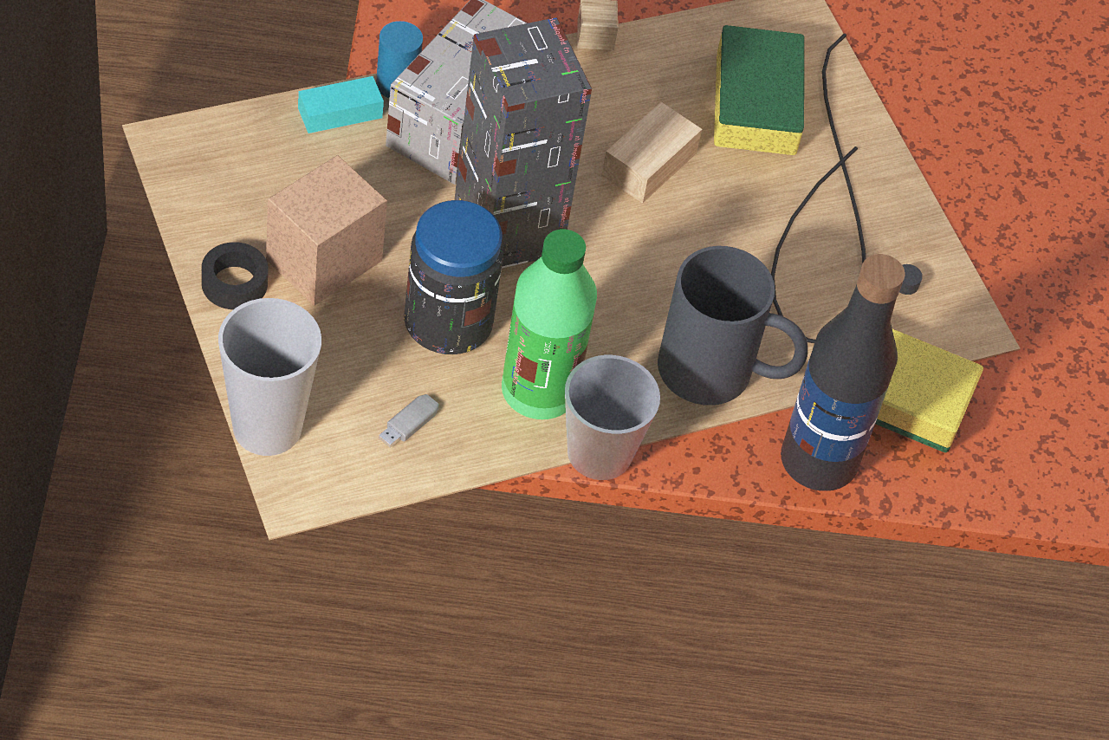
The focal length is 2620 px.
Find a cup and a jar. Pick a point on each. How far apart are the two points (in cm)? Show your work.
Cup: pixel (607, 414), depth: about 195.7 cm
Jar: pixel (453, 277), depth: about 191.7 cm
Offset across the image: about 15.2 cm
Depth offset = 195.7 - 191.7 = 4.0 cm
Distance = sqrt(offset across the image^2 + depth offset^2) = sqrt(15.2^2 + 4.0^2) = 15.7 cm
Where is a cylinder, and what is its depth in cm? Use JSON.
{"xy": [396, 52], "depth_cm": 209.2}
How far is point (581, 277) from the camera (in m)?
1.863
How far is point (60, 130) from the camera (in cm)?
252.2
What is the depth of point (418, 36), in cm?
210.4
